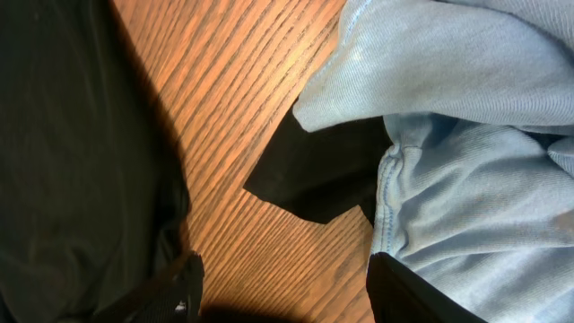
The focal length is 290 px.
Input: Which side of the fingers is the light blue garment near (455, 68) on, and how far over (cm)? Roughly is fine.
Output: 5 centimetres right to line up with the light blue garment near (455, 68).
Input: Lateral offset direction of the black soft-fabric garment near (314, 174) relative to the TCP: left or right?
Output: Hmm, right.
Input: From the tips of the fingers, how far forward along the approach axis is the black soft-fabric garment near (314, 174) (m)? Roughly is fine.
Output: Still 0.07 metres.
